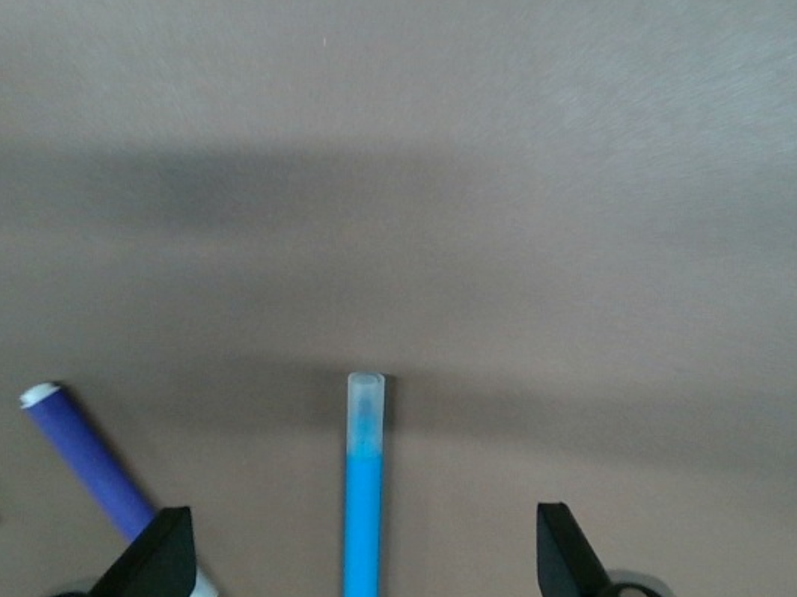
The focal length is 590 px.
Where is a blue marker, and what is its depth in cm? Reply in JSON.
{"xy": [362, 504], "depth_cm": 25.1}
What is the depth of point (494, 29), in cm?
20.5
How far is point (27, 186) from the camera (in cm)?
23.9
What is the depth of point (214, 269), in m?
0.241
